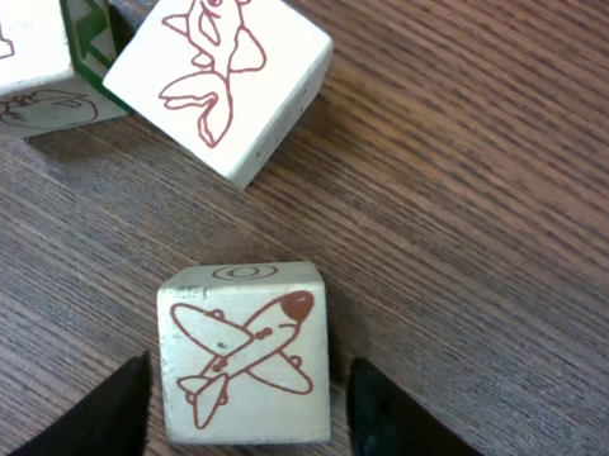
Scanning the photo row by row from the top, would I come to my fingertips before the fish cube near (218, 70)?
No.
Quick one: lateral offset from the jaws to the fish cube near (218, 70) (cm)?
Laterally, the fish cube near (218, 70) lies away from the gripper tips by 0.5 cm to the left.
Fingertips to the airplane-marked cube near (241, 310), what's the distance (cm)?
The distance from the fingertips to the airplane-marked cube near (241, 310) is 2.8 cm.
